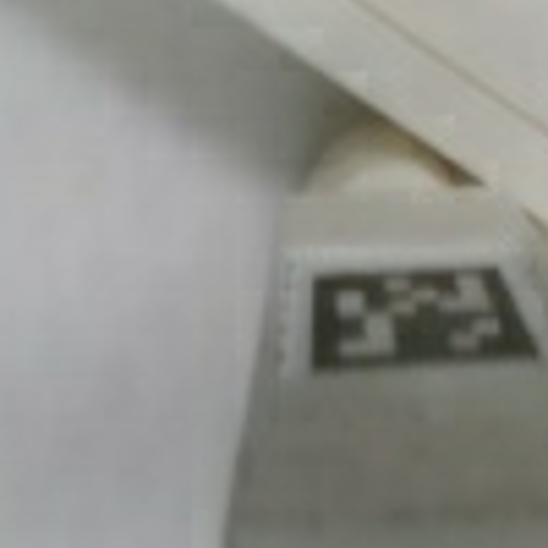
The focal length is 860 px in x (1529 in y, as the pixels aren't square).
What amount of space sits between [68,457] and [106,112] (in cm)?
3.4

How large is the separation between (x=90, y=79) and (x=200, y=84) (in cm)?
1.7

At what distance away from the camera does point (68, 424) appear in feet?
0.491

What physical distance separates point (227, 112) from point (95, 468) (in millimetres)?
41

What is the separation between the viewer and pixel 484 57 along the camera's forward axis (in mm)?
113

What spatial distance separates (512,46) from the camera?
0.113 meters

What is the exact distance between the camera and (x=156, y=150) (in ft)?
0.468

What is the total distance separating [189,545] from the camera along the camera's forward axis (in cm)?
15.1

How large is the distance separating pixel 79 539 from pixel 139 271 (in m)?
0.029

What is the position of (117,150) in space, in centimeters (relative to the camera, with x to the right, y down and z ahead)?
(-2.5, -1.1, 14.3)

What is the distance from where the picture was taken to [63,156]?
0.144 meters

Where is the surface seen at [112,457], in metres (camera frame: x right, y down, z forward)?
(-0.027, 0.017, 0.150)

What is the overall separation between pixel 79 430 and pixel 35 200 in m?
0.023

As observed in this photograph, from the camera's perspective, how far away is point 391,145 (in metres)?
0.125

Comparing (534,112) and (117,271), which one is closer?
(534,112)

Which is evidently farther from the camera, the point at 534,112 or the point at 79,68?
the point at 79,68

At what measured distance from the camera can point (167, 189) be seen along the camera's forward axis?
14.3 centimetres

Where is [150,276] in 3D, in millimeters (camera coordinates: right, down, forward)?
(-20, 0, 145)

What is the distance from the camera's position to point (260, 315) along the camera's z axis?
14.5cm
